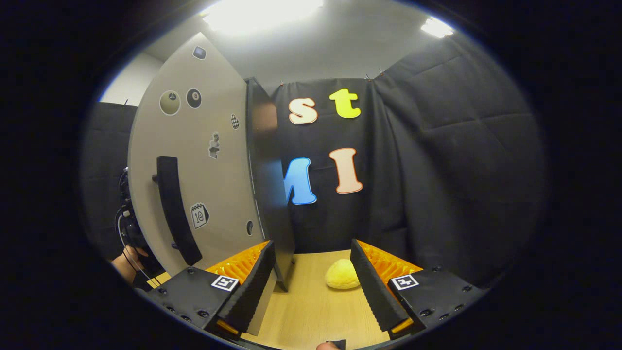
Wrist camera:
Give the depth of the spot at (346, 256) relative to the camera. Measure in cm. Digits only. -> 74.7
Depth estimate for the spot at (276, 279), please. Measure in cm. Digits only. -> 44.3
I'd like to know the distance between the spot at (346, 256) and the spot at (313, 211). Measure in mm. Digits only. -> 366
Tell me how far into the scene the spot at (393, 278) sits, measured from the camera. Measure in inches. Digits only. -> 2.5
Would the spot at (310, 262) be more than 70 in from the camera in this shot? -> no
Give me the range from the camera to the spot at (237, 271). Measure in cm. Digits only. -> 7.9
